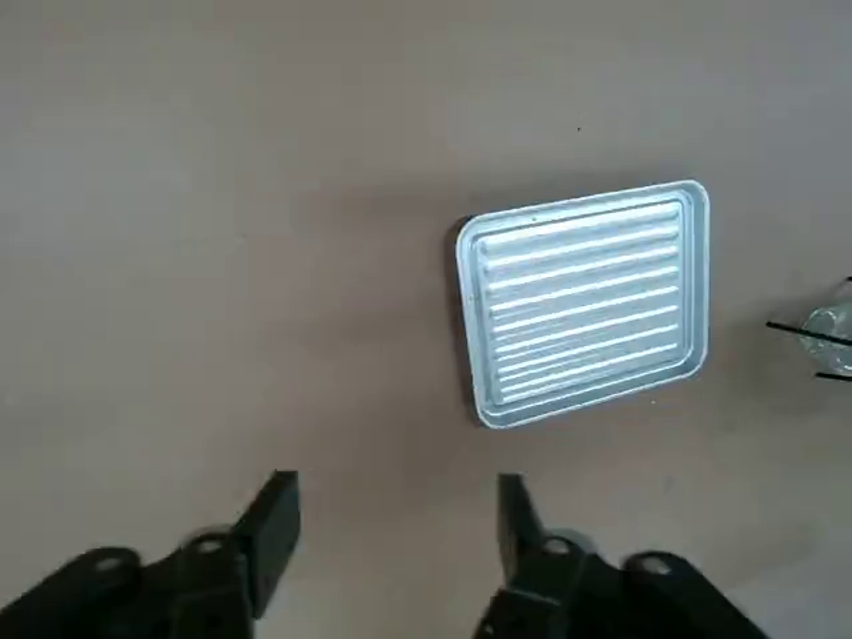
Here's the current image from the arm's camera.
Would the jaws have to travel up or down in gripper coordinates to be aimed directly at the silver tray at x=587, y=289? up
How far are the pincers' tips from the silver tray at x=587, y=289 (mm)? 375
